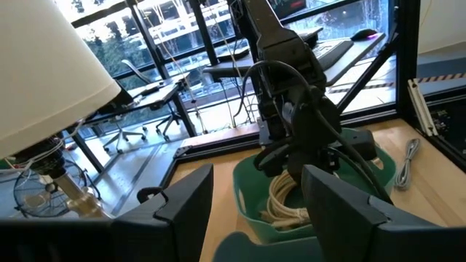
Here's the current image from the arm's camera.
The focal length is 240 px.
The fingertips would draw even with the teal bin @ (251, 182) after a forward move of 36.3 centimeters.
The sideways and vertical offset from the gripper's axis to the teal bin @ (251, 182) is 2.5 centimeters right and 22.9 centimeters down.
